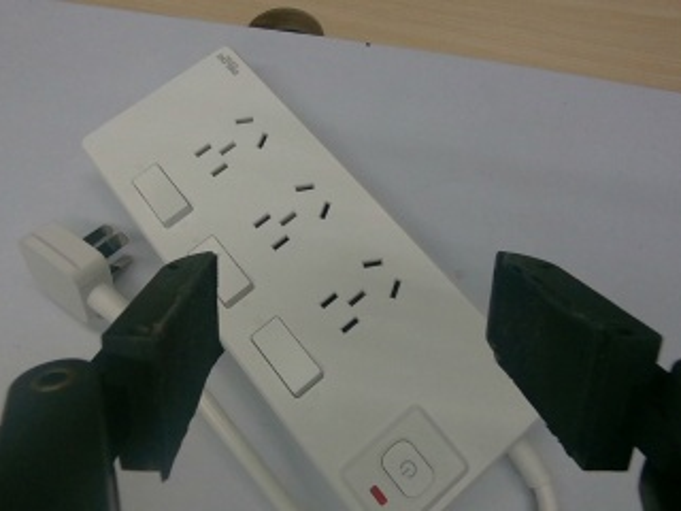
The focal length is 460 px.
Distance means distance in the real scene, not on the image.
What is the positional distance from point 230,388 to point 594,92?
0.231 meters

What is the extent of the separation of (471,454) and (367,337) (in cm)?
5.5

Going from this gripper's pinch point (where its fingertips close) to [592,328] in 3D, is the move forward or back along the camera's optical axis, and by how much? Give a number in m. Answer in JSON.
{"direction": "back", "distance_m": 0.039}

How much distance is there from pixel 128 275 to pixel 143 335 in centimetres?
15.7

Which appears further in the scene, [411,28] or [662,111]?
[411,28]

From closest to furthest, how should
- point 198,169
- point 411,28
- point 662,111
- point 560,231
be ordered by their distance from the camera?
point 198,169, point 560,231, point 662,111, point 411,28

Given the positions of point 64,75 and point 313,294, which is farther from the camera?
point 64,75

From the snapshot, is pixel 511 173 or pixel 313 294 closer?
pixel 313 294

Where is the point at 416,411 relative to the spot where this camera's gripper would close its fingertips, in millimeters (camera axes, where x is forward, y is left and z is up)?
(56, -25, -48)

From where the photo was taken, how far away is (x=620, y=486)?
0.618ft

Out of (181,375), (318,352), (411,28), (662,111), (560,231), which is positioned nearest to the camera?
(181,375)

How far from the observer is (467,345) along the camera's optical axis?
0.584 feet

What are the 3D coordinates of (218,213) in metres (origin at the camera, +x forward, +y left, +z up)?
(0.193, 0.052, 0.018)

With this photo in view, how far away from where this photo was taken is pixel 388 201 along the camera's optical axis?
223 mm

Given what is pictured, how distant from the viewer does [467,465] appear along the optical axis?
0.539ft

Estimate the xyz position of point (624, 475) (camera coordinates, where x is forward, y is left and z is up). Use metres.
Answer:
(0.190, -0.113, -0.088)

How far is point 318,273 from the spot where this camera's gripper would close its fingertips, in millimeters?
74

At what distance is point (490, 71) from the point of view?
24.6cm

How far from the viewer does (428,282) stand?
186 mm

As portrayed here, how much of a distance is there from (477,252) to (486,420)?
78mm

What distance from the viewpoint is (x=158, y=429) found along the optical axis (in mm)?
68

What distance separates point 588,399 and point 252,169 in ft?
0.522

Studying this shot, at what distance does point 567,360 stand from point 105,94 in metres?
0.252

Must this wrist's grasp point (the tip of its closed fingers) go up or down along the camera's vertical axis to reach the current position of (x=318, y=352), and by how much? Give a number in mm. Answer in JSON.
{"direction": "down", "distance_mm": 28}

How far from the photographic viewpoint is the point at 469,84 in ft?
0.801

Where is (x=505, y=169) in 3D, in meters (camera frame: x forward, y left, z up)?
(0.230, -0.080, 0.042)

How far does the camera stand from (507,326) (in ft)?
0.319
